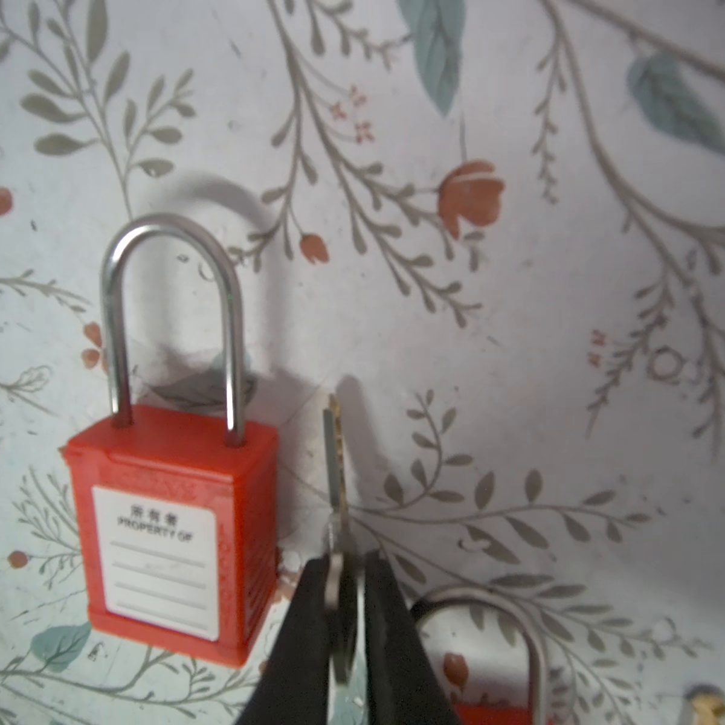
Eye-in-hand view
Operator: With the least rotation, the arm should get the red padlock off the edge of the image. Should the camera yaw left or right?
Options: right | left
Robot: right
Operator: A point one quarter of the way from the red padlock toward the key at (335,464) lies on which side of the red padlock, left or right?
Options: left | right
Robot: right
